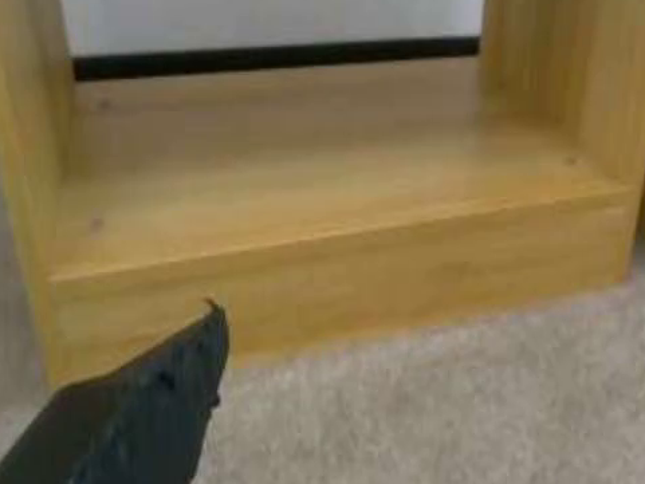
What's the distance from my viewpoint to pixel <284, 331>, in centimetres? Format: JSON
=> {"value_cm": 61.9}
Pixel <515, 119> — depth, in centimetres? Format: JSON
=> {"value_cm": 81.1}
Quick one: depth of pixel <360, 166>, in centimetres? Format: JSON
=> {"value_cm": 70.4}
